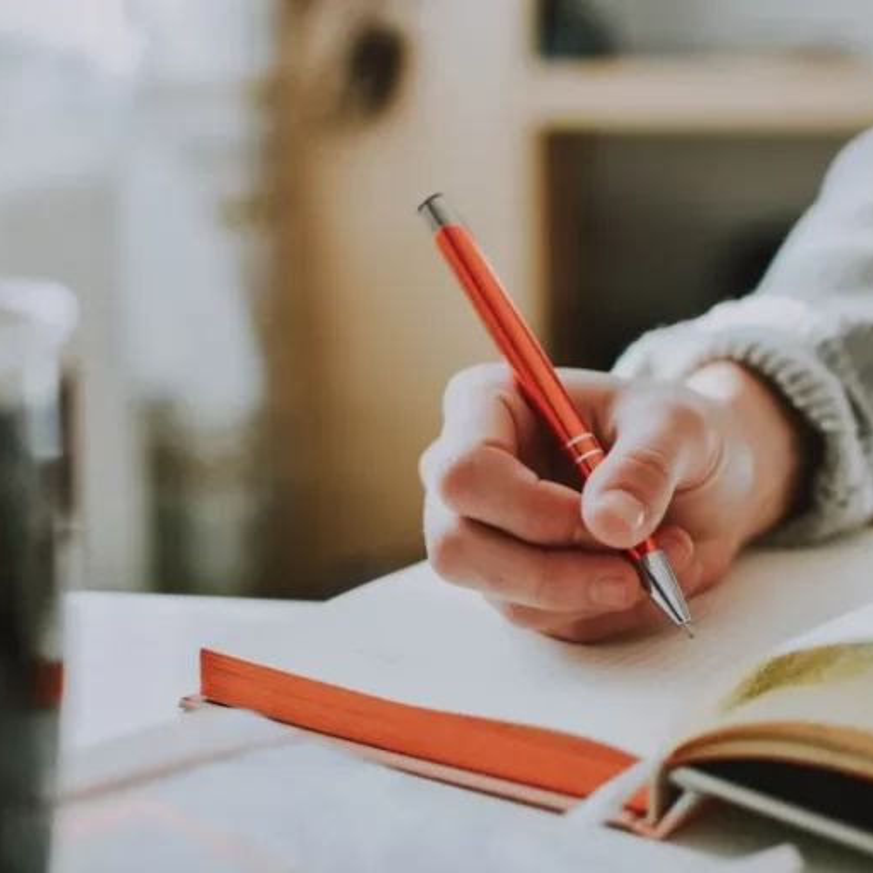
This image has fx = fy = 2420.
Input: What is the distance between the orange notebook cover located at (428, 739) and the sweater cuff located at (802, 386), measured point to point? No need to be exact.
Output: 0.22 meters
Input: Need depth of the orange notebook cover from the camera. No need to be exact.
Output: 0.57 meters
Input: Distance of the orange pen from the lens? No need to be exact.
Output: 0.65 meters
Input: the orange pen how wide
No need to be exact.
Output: 0.01 meters
